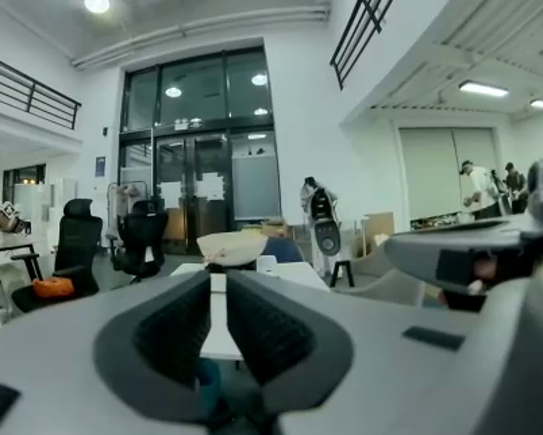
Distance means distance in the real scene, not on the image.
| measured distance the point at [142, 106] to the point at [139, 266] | 3.8 meters |
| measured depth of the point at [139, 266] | 1.7 meters |
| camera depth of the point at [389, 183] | 3.5 meters |
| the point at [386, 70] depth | 1.8 meters |
